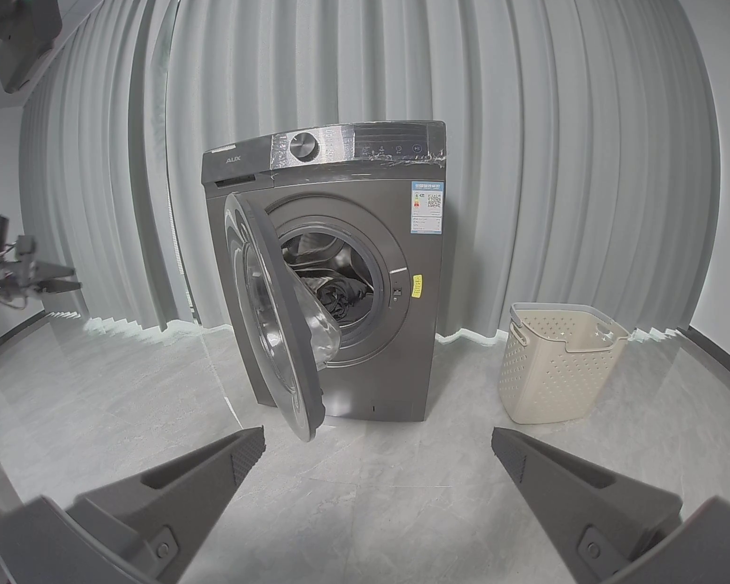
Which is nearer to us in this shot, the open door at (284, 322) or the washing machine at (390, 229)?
The open door is closer.
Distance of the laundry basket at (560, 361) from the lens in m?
Approximately 0.553 meters.
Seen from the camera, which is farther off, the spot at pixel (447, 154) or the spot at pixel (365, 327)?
That's the spot at pixel (447, 154).
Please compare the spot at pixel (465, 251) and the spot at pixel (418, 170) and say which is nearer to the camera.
The spot at pixel (418, 170) is the nearer one.
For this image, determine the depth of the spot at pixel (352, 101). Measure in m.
0.884 meters.
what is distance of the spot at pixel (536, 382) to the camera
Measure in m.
I'd estimate 0.591 meters.
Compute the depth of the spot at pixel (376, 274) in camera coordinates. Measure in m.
The camera is 0.567 meters from the spot at pixel (376, 274).
